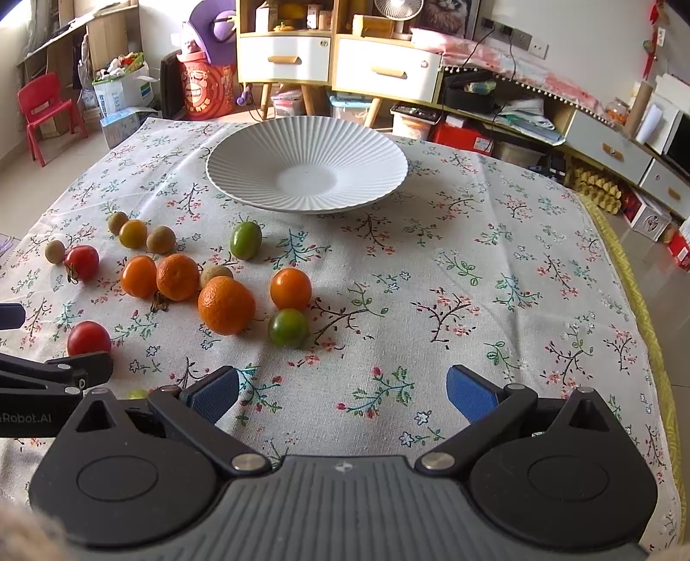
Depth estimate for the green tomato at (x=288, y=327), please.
0.207 m.
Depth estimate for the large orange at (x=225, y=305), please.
0.195 m.
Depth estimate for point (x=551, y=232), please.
0.321 m.
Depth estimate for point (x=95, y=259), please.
0.236 m.
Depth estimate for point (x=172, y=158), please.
0.365 m.
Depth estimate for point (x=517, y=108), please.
0.907 m.
